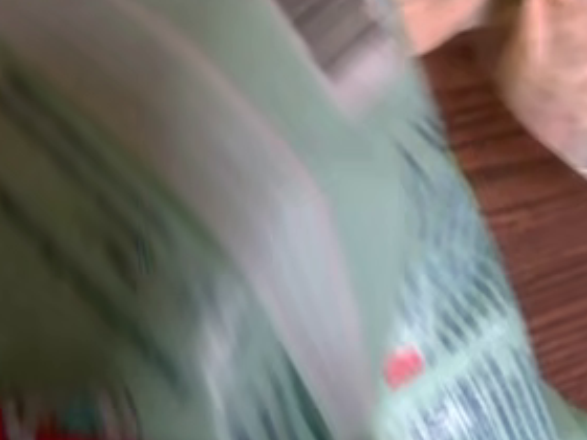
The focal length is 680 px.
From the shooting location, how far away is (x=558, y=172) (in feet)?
0.607

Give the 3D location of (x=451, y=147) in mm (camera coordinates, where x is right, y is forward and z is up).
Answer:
(38, 168, 17)

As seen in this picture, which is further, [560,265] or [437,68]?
[560,265]

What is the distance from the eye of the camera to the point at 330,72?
9.6 cm

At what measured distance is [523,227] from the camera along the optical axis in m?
0.183

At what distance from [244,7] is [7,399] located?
0.069 meters

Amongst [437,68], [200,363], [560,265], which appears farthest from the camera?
[560,265]

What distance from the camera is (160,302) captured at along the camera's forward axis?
78mm

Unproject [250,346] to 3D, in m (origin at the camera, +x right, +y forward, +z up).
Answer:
(-0.005, 0.078, -0.015)

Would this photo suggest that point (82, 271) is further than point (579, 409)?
No

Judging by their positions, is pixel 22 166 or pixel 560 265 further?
pixel 560 265

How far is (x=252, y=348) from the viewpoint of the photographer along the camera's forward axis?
0.078 meters

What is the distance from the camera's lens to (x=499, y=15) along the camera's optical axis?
0.521 ft

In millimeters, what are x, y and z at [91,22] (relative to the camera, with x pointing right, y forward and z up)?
(-25, 85, 25)

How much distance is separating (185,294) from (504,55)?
0.109m

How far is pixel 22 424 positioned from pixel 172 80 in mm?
61

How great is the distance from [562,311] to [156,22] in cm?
15.4

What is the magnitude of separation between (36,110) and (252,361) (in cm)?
4.0

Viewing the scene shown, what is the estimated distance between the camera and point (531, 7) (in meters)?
0.151

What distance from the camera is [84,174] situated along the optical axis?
82 mm

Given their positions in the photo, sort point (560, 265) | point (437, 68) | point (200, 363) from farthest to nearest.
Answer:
point (560, 265), point (437, 68), point (200, 363)

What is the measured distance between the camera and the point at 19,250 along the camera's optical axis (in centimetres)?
8.4
